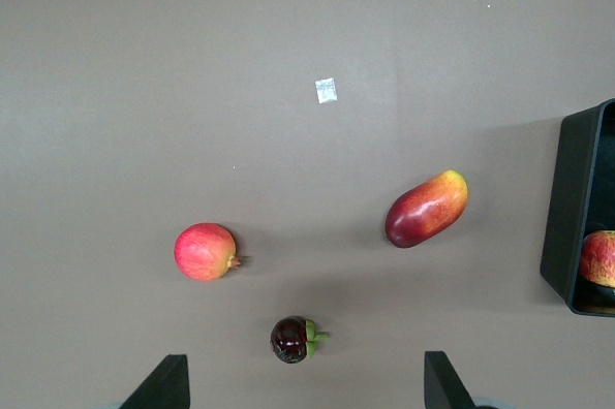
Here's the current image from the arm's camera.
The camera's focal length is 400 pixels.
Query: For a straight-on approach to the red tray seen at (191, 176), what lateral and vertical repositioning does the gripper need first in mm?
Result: no red tray in view
Query: Give the pixel coordinates of the box.
Result: (562, 208)
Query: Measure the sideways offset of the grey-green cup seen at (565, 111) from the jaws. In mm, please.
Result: can't see any grey-green cup
